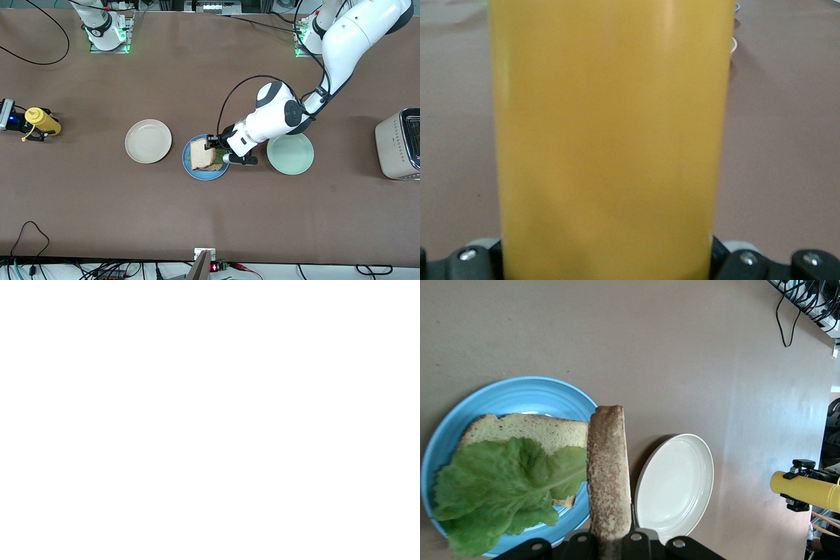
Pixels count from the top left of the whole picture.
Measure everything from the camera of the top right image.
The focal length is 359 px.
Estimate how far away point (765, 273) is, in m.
0.10
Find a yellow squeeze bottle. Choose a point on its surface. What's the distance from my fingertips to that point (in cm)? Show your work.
Where the fingertips would meet: at (619, 217), depth: about 16.4 cm
Yellow squeeze bottle: at (613, 86), depth: about 7.5 cm
Forward = object depth - fingertip depth = 7.5 - 16.4 = -8.9 cm
Right of the fingertips: about 0.5 cm
Down from the fingertips: about -6.0 cm
Distance = sqrt(forward^2 + right^2 + down^2) = sqrt((-8.9)^2 + 0.5^2 + (-6.0)^2) = 10.7 cm
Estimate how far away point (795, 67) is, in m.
0.48
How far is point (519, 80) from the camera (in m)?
0.08
